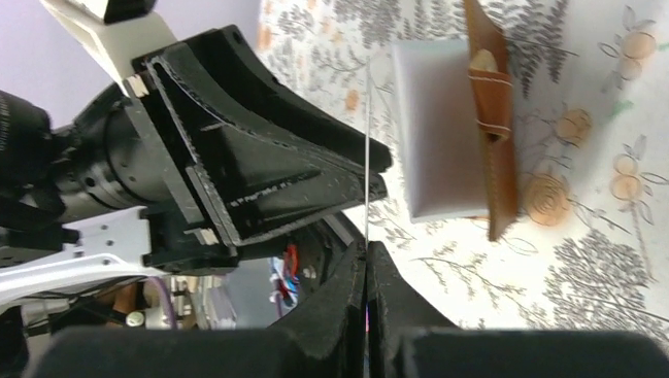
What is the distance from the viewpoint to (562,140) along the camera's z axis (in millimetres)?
213

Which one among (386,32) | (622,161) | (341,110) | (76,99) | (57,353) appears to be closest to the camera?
(57,353)

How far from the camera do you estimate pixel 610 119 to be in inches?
7.50

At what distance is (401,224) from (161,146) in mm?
185

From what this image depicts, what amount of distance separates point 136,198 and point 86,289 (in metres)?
0.567

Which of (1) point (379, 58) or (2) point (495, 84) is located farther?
(1) point (379, 58)

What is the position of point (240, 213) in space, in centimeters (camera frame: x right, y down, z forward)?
(-4.6, 1.2, 22.8)

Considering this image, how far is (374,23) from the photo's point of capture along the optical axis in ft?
1.185

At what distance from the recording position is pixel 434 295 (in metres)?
0.305

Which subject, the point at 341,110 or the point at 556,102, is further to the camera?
the point at 341,110

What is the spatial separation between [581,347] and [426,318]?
5.0 centimetres

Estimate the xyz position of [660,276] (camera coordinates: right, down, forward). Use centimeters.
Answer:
(13.6, 3.7, 17.4)

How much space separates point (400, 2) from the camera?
0.328 m

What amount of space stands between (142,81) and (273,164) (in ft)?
0.224

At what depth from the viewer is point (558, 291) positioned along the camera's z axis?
218 mm

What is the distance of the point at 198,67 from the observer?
209 mm

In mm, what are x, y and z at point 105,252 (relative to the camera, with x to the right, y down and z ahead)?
(-212, 60, 431)

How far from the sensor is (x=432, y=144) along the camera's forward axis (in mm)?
221

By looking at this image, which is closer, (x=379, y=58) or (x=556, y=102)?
(x=556, y=102)

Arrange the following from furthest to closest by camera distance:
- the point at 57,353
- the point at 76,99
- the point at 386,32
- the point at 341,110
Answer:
the point at 76,99, the point at 341,110, the point at 386,32, the point at 57,353

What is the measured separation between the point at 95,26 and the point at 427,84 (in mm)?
155

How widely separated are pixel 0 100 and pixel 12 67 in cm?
47.0

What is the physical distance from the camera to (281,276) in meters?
0.572
